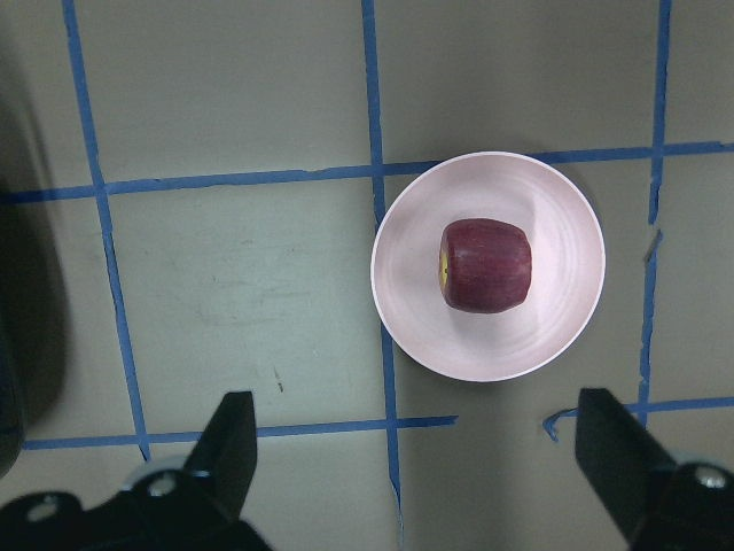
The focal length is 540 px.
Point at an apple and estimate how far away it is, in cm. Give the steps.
Position in the image: (485, 258)
Endpoints: (485, 218), (485, 312)
Size in the image = 312 − 218 = 94 px
Actual size ≈ 7.3 cm
Distance = focal length × actual size ÷ size in the image = 540 × 7.3 ÷ 94 = 41.9 cm
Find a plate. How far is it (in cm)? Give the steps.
Position in the image: (513, 188)
Endpoints: (404, 350), (572, 182)
Size in the image = √((572 − 404)² + (350 − 182)²) = 238 px
Actual size ≈ 19.8 cm
Distance = focal length × actual size ÷ size in the image = 540 × 19.8 ÷ 238 = 44.9 cm
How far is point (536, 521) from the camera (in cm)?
53.8
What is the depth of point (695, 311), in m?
0.490
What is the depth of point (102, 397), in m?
0.505
